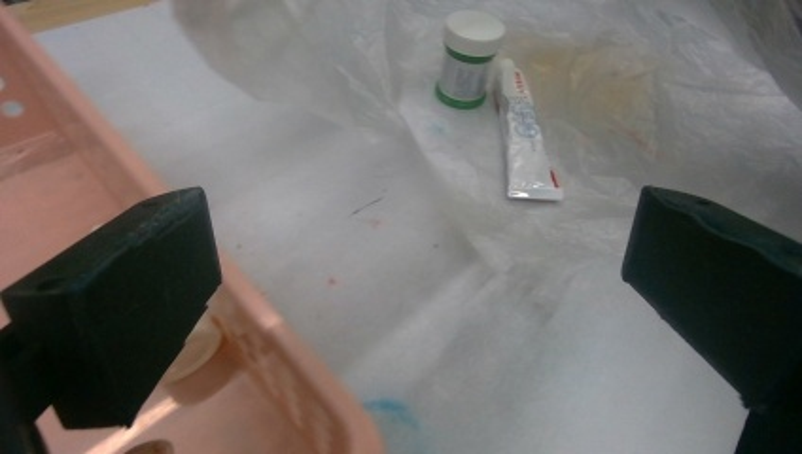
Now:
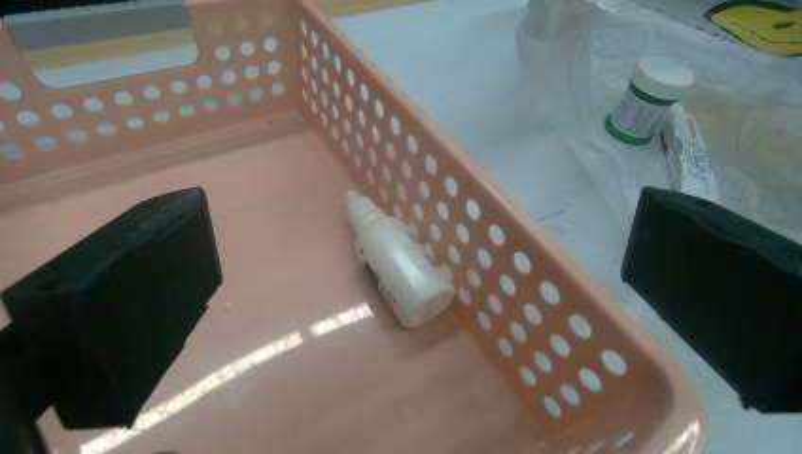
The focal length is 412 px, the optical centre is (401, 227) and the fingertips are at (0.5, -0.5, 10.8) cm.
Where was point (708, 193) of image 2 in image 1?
[534, 152]
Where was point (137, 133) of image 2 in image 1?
out of view
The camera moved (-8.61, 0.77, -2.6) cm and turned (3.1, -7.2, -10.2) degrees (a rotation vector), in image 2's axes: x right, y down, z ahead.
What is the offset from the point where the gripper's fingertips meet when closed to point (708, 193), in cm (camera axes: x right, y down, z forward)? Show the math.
Same point in image 1: (534, 152)
Lens distortion: small
Corrected for the turn = (534, 152) rotated by (-3.1, 7.2, 10.2) degrees = (602, 202)
Disparity in x = 602 - 708 = -106 px
Pixels from centre = 602 - 401 = 201 px
Depth = (focal length * move right - pixels from centre * move ahead) / disparity = (412 * (-8.61) - 201 * (-2.6)) / (-106) = (-3547.32 - (-522.6)) / (-106) = -3024.72 / (-106) = 28.5 cm
Right of the camera: about 21.4 cm
Down from the camera: about -2.4 cm
From the fingertips = (right, down, depth) - fingertips = (21.4, -2.4, 28.5) - (0.5, -0.5, 10.8) = (20.9, -1.9, 17.7) cm
Would closing now pinch that exact spot? no
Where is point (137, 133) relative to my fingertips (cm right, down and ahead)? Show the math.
Same point in image 1: out of view, so can't triangulate
Depth by eye: about 24.9 cm
Right of the camera: about -16.2 cm
Down from the camera: about -5.8 cm
From the fingertips = (right, down, depth) - fingertips = (-16.2, -5.8, 24.9) - (0.5, -0.5, 10.8) = (-16.7, -5.3, 14.1) cm
Would closing now pinch that exact spot? no
